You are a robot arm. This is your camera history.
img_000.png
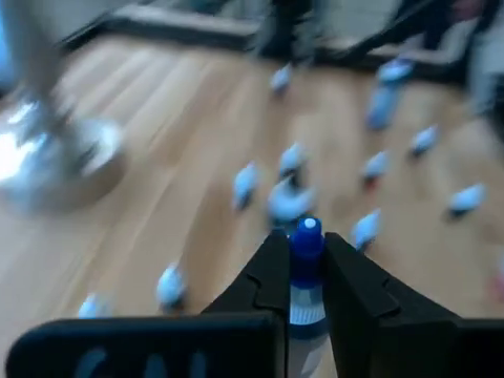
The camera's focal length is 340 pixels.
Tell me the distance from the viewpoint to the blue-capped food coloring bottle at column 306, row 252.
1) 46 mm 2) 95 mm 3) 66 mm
2) 95 mm
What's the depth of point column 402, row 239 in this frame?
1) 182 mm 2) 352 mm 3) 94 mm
2) 352 mm
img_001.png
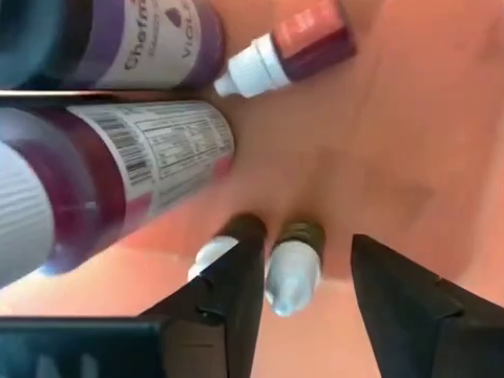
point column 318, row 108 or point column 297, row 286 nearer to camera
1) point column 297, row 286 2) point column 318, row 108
1) point column 297, row 286
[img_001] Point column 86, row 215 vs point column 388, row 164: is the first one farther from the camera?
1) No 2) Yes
1) No
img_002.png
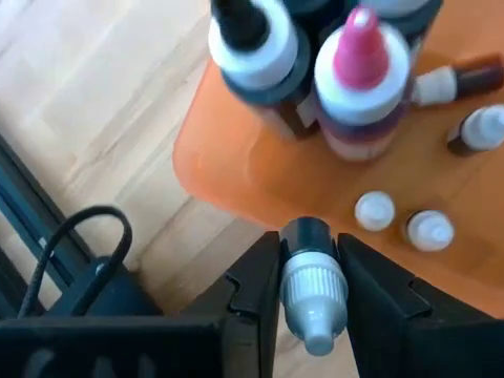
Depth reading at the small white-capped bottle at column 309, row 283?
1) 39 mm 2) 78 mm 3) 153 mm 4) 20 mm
2) 78 mm
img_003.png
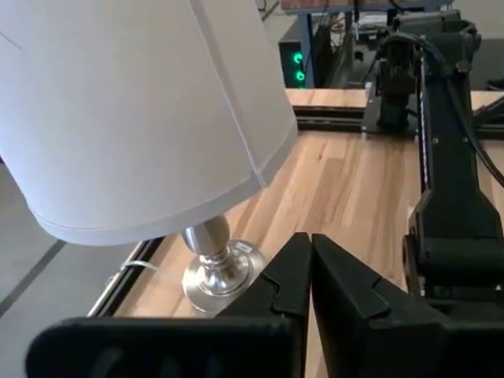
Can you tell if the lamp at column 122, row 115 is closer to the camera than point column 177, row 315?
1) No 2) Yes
2) Yes
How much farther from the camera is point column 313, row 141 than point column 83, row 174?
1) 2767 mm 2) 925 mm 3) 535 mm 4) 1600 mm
3) 535 mm
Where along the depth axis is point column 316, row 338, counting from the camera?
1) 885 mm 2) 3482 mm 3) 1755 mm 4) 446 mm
4) 446 mm
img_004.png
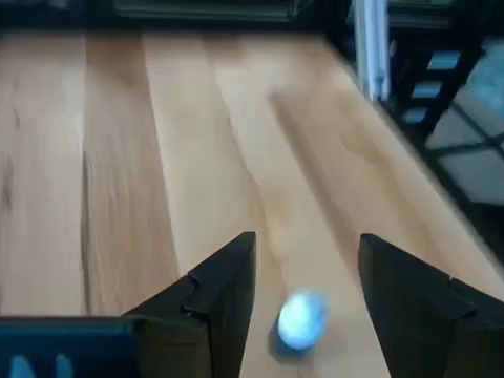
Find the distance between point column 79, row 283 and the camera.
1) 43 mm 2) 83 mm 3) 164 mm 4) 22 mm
3) 164 mm
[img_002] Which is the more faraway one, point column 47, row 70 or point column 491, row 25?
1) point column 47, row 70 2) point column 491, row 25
1) point column 47, row 70
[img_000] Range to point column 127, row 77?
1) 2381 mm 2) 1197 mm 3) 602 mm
3) 602 mm
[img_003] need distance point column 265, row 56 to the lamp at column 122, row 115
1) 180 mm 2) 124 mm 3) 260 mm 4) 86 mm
2) 124 mm
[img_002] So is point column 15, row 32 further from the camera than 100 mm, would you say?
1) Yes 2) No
1) Yes
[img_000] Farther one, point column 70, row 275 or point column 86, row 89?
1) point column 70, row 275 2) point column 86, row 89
2) point column 86, row 89
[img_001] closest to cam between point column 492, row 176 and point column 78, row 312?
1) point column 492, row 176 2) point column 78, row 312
1) point column 492, row 176
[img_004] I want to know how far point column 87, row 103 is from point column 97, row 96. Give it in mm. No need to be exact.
11 mm
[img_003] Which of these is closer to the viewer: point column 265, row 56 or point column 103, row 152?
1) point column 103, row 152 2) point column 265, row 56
1) point column 103, row 152
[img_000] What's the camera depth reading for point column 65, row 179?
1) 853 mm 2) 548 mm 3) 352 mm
3) 352 mm
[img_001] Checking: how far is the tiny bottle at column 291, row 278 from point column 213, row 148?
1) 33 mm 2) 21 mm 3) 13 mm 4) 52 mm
4) 52 mm
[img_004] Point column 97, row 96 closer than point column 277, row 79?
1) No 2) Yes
2) Yes
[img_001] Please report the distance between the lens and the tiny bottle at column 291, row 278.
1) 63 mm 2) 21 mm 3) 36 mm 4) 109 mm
4) 109 mm
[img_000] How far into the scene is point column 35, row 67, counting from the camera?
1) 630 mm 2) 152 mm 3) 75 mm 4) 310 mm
4) 310 mm
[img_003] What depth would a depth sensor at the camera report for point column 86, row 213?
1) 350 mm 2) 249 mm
2) 249 mm
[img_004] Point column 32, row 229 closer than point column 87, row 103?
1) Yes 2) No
1) Yes
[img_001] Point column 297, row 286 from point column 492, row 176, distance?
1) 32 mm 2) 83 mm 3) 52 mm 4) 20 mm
2) 83 mm
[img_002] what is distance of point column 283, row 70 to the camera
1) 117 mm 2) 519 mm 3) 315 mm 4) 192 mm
1) 117 mm
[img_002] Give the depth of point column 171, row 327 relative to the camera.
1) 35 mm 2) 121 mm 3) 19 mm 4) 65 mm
1) 35 mm
